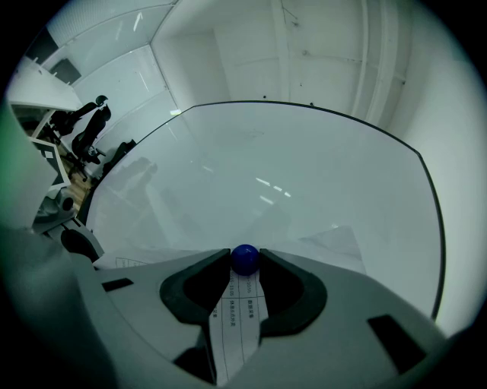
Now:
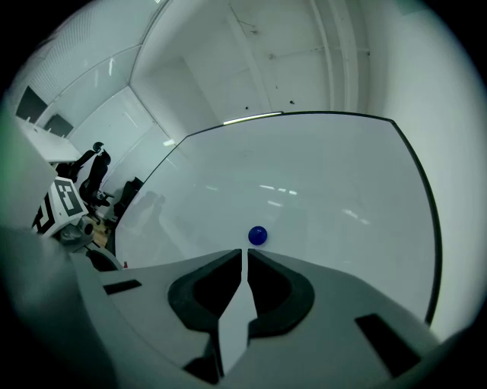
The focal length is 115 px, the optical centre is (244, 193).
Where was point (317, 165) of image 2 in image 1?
[342, 173]
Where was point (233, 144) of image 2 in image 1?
[241, 122]
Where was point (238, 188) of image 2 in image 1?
[232, 174]
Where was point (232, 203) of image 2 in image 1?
[218, 192]
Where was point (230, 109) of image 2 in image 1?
[247, 93]
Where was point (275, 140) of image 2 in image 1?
[293, 130]
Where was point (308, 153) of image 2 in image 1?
[332, 155]
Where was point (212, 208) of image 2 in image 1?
[191, 192]
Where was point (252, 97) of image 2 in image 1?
[273, 88]
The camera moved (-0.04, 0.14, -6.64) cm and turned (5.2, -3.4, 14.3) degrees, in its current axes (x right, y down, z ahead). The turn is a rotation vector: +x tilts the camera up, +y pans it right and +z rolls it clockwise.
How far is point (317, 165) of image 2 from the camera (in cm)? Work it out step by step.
In image 1: (342, 173)
Lens distortion: too large to triangulate
Depth ≈ 20.5 cm
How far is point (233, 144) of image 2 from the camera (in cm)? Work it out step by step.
In image 1: (241, 122)
Lens distortion: too large to triangulate
Depth ≈ 38.9 cm
